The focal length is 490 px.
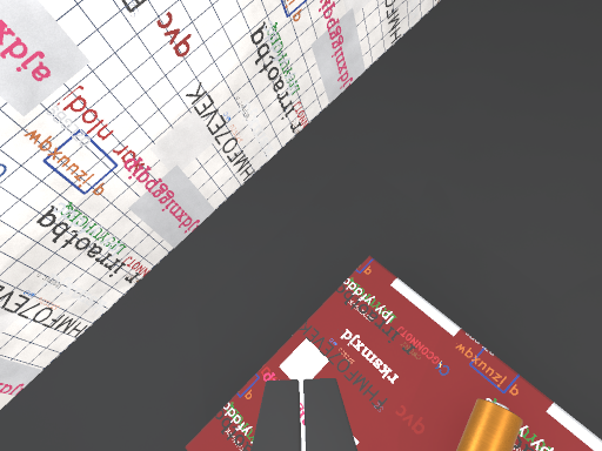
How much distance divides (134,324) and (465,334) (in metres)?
0.15

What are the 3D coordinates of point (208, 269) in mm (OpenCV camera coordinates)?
(-45, 22, 243)

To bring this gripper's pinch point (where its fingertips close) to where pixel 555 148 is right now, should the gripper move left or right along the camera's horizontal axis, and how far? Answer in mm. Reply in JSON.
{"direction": "right", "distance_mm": 115}

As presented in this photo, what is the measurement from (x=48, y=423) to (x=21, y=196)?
6.64 inches

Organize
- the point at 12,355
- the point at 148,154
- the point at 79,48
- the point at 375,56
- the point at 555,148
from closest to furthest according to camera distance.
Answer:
1. the point at 555,148
2. the point at 79,48
3. the point at 148,154
4. the point at 12,355
5. the point at 375,56

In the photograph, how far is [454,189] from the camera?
0.747 ft

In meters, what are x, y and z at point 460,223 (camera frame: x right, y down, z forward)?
(0.071, -0.001, 0.219)

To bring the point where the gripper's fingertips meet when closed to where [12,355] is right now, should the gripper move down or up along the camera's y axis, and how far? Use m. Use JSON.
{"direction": "down", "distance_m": 0.062}

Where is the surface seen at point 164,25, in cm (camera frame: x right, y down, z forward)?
(-9.2, -13.4, 32.9)

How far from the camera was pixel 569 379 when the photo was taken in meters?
0.18

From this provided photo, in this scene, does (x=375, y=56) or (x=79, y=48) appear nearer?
(x=79, y=48)

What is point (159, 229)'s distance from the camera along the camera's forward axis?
438mm

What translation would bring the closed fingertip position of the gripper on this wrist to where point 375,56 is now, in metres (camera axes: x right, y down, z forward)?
(0.076, -0.218, 0.395)

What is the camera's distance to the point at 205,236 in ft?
0.83

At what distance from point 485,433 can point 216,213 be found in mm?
163

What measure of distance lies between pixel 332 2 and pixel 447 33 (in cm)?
17.8

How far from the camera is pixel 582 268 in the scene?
0.20 m

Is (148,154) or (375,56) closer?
(148,154)

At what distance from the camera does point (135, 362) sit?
23.0 centimetres

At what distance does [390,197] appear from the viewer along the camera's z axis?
234 millimetres

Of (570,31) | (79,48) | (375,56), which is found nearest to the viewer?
(570,31)

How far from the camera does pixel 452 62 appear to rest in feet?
0.86

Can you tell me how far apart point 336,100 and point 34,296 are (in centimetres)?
28.6

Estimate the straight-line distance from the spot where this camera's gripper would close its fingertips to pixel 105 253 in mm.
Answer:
343

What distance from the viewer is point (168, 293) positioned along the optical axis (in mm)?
242

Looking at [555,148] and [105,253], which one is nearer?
[555,148]

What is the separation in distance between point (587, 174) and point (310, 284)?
13.0 centimetres
